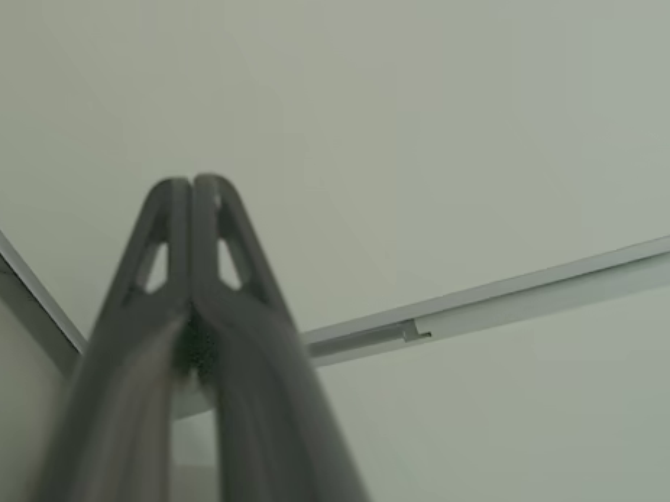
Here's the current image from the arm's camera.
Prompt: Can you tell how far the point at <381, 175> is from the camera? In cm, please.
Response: 79.7

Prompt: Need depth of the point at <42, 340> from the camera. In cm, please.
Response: 96.1

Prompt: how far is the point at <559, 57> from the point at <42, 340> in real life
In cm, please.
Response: 74.1

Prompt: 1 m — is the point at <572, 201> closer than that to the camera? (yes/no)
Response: yes

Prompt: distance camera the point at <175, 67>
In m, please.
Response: 0.680

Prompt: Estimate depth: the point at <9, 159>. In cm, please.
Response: 73.1

